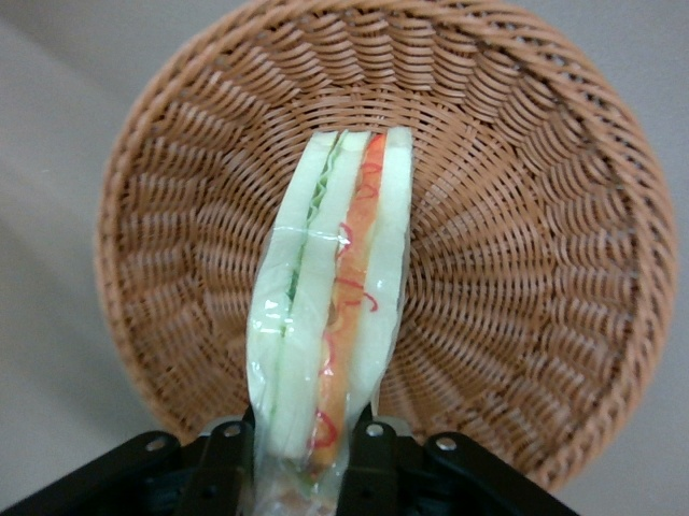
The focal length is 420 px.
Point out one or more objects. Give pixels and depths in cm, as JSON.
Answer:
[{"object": "sandwich", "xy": [334, 301], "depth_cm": 14.3}]

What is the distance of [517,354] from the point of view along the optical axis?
0.810 ft

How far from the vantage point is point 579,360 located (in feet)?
0.72

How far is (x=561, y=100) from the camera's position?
0.586 feet

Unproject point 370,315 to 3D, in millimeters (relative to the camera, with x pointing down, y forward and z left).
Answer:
(18, 143, -8)

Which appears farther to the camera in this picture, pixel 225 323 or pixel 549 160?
pixel 225 323

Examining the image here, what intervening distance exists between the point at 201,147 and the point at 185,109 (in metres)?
0.03

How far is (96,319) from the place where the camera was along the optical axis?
309mm

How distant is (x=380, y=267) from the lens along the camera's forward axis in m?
0.15

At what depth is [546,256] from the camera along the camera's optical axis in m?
0.23

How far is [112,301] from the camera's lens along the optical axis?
0.784 ft

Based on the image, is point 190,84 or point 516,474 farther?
point 190,84

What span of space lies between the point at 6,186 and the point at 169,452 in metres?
0.29

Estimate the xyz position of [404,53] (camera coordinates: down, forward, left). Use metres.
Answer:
(-0.102, 0.201, -0.028)

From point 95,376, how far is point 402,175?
0.30 metres

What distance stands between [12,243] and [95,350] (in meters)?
0.10

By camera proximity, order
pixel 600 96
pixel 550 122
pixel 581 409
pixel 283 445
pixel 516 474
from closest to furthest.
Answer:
pixel 516 474 < pixel 283 445 < pixel 600 96 < pixel 550 122 < pixel 581 409

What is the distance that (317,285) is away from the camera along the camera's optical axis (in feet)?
0.47
